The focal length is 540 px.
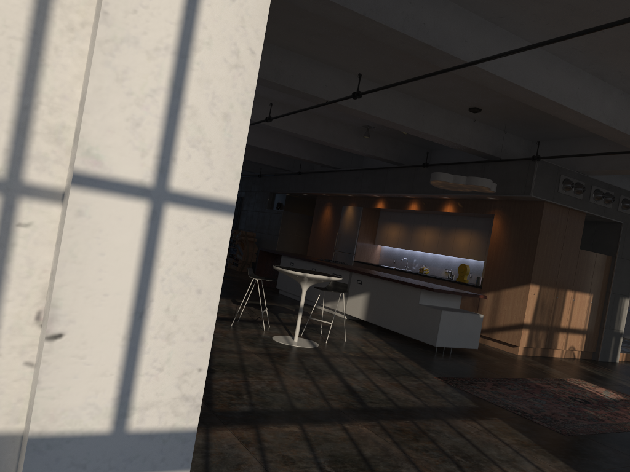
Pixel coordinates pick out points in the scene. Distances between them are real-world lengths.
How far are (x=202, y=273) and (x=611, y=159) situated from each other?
9211mm

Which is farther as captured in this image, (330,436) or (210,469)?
(330,436)

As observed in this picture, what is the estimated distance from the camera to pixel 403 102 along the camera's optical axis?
8847 millimetres

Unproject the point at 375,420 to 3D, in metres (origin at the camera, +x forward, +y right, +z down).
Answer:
(4.45, 0.31, 1.41)

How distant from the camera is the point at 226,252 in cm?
148

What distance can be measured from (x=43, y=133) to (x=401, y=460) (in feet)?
10.2

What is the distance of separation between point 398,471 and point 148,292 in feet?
8.62

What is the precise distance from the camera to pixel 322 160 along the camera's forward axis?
1476cm

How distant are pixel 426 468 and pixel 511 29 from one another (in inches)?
182

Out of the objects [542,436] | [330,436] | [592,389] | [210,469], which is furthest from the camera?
[592,389]

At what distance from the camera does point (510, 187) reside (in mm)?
9458

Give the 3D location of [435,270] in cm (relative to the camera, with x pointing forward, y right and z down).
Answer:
(1264, 225, 52)

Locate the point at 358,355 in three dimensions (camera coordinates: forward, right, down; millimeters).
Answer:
(7031, 270, 1390)

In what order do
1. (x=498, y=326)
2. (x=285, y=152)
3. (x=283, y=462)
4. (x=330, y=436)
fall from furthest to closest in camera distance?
(x=285, y=152) → (x=498, y=326) → (x=330, y=436) → (x=283, y=462)

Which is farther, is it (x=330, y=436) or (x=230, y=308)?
(x=230, y=308)

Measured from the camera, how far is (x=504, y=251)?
999 cm

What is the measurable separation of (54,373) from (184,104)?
28.5 inches

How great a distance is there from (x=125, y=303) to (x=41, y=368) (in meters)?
0.23

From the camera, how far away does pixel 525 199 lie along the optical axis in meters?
9.59

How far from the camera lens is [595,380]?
820cm

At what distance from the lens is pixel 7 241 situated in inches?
52.2

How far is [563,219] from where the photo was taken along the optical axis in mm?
9711

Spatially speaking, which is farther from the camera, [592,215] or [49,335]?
[592,215]
